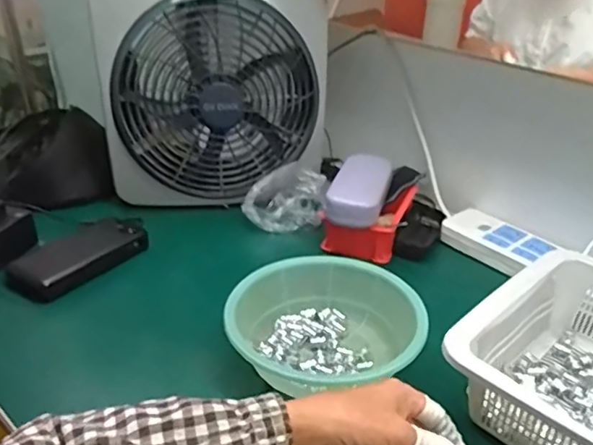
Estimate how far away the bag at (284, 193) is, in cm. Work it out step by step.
Endpoints: (244, 198), (323, 198)
Actual size: about 10.7 cm
Size in the image = 323 - 244 = 79 px
Focal length: about 570 px
Depth = focal length * actual size / size in the image = 570 * 10.7 / 79 = 77.2 cm
